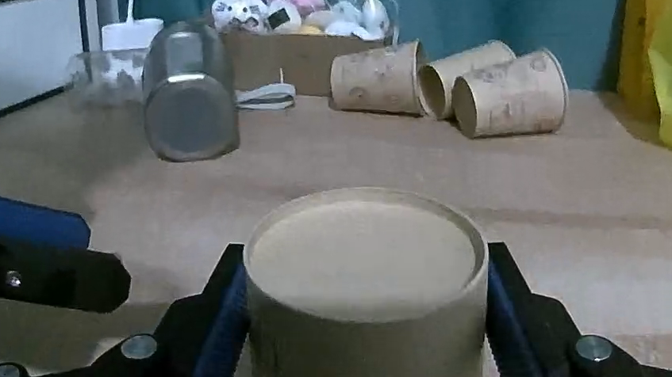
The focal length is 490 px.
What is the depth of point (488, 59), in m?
0.44
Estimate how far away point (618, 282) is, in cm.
20.8
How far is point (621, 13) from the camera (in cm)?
51.4
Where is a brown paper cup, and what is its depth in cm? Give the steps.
Position in the image: (521, 95)
Edges: (499, 65), (521, 133)
Size in pixels = √((521 − 499)² + (133 − 65)²) = 71 px
Actual size ≈ 6.0 cm
Distance = focal length × actual size / size in pixels = 490 × 6.0 / 71 = 41.4 cm
